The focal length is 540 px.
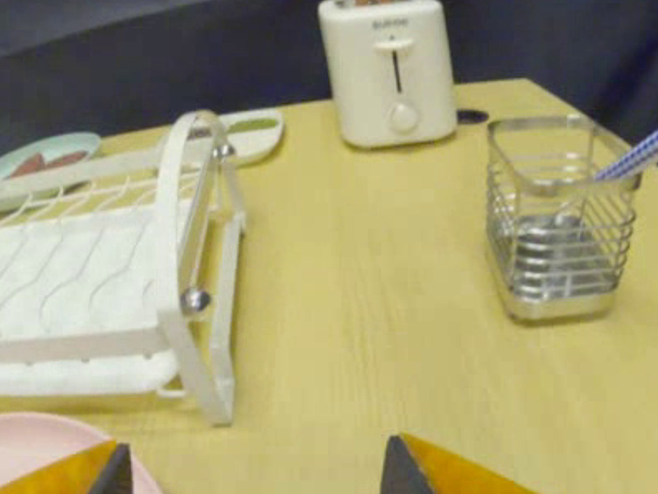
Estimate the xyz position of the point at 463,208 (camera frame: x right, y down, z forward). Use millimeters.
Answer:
(106, -35, 412)

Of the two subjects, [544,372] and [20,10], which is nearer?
[544,372]

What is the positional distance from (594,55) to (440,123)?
537 mm

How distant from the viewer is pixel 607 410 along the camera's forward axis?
220mm

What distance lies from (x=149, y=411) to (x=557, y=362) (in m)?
0.217

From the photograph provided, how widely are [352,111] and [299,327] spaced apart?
0.299 metres

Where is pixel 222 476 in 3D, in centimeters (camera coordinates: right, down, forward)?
(-4.5, 11.9, 21.7)

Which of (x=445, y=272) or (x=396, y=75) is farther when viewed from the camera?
(x=396, y=75)

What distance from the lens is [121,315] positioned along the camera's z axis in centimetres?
33.7

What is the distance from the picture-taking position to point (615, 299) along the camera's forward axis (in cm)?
29.0

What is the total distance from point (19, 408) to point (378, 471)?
8.32 inches

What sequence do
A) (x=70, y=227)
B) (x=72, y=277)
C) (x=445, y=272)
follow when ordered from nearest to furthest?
1. (x=445, y=272)
2. (x=72, y=277)
3. (x=70, y=227)

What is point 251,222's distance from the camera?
1.462 ft

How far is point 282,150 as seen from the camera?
0.595 metres

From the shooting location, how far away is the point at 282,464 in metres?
0.222

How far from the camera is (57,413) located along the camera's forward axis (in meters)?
0.262

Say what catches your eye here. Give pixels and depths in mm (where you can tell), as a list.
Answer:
- square shiny metal wire basket (557,221)
- cream toaster (388,63): 479 mm
- white wire dish rack (17,285)
- light wooden counter (348,360): 282 mm
- blue-and-white patterned handle (655,146): 204 mm

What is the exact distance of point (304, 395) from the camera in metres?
0.262
